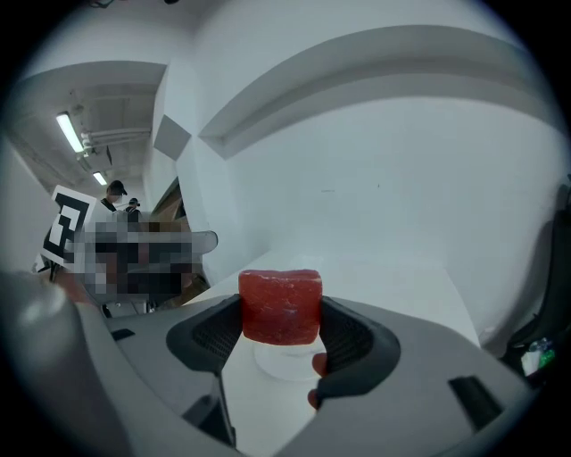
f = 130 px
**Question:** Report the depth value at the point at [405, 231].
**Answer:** Depth: 36.1 cm.

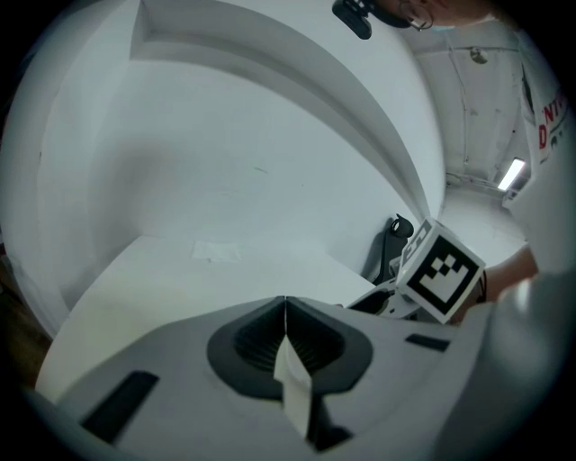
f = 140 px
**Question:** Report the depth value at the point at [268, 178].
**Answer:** Depth: 45.0 cm.

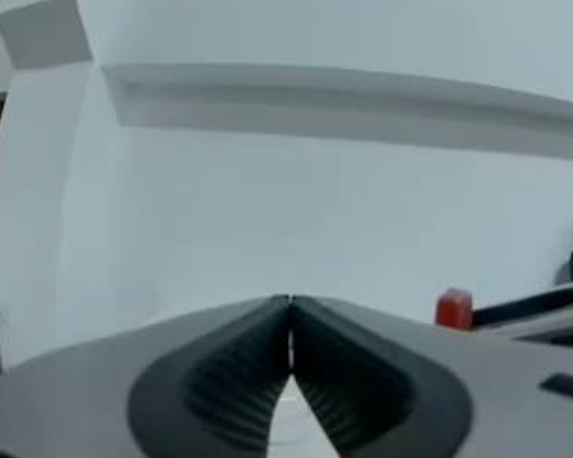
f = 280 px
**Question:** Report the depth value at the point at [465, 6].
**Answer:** Depth: 59.5 cm.

